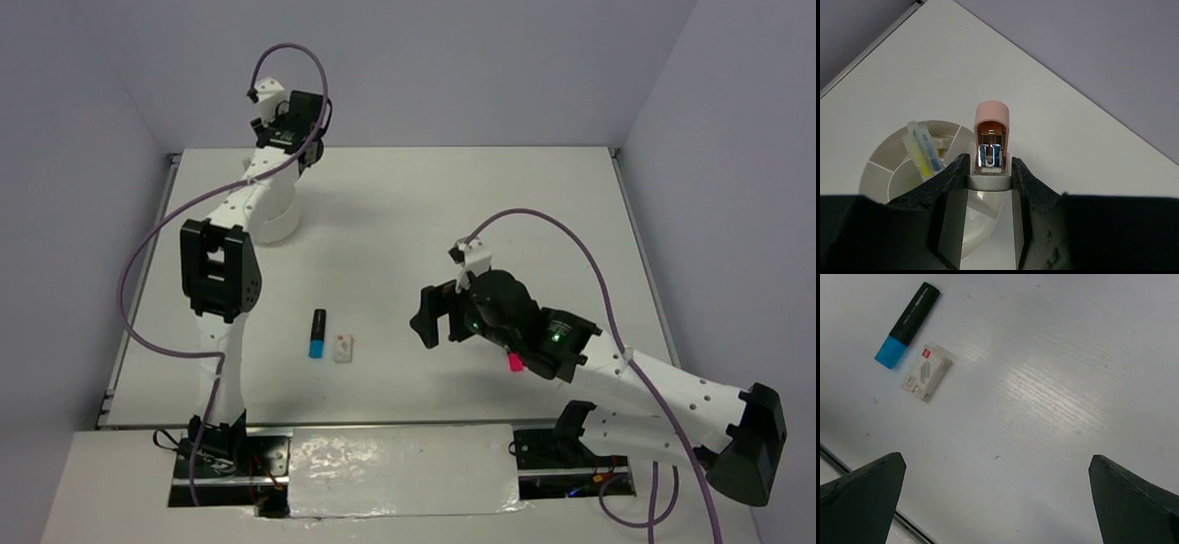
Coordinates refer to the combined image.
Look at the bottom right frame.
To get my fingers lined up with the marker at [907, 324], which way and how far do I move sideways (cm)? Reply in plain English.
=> The lateral offset of the marker at [907, 324] from the gripper fingertips is 10.7 centimetres left.
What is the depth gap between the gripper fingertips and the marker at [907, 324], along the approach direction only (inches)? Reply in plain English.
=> Measured along the approach axis, the fingertips are short of the marker at [907, 324] by 9.1 inches.
